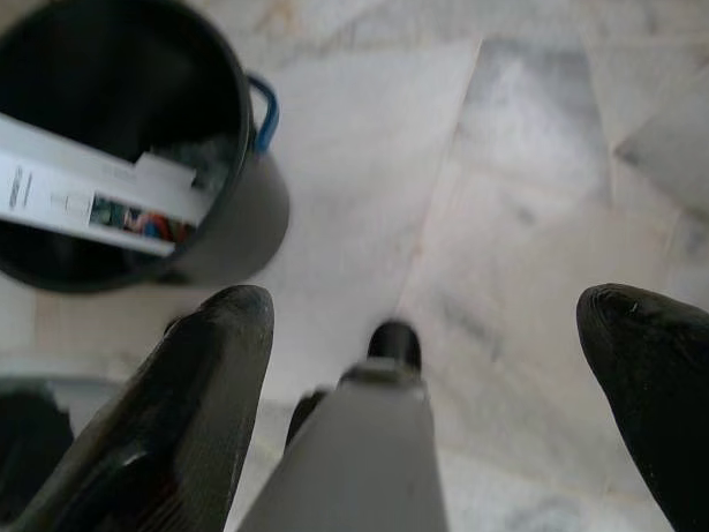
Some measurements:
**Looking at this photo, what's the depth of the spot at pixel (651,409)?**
0.076 m

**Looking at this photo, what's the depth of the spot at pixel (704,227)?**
0.622 m

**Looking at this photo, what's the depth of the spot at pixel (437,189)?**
0.661 m

